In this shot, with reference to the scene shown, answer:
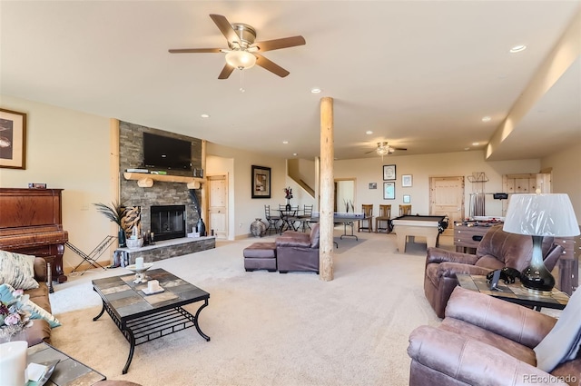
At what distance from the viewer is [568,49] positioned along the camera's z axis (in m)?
2.50

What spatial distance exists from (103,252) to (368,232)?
7994 millimetres

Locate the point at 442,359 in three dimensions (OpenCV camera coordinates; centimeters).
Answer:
(72, 78, 128)

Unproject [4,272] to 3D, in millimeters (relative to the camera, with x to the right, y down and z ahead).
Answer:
(-2752, 759, 2613)

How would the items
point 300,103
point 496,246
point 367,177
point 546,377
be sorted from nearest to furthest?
1. point 546,377
2. point 496,246
3. point 300,103
4. point 367,177

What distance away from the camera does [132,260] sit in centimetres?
522

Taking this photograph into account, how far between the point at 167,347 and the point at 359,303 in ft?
7.03

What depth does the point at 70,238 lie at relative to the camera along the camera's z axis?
4.86m

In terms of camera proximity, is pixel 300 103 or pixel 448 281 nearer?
pixel 448 281

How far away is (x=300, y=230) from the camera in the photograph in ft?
34.0

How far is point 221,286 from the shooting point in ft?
13.1

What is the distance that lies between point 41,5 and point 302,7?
6.93 feet

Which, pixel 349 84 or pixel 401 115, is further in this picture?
pixel 401 115

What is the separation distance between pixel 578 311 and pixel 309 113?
14.8 feet

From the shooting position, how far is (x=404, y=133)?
651 cm

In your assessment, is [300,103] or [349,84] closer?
[349,84]

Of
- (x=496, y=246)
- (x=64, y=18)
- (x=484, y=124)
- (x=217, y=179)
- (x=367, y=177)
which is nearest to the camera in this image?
(x=64, y=18)

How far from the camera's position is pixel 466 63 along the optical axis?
3.14 meters

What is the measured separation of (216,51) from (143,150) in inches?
170

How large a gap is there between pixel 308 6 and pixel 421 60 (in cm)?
160

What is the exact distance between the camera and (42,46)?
110 inches

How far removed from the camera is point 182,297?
2490 mm

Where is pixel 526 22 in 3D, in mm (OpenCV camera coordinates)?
(2067, -1492, 2377)
